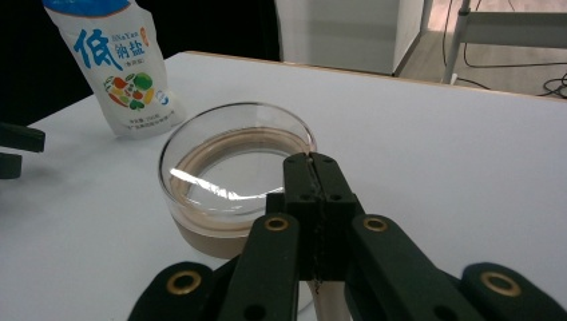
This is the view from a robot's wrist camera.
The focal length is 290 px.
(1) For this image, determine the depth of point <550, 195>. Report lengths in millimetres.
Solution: 218
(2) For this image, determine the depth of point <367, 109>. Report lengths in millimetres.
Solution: 348
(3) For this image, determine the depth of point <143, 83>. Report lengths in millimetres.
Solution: 320
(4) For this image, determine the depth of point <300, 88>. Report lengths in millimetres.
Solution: 415
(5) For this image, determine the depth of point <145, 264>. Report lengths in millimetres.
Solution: 222
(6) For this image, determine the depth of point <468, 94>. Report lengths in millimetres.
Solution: 344
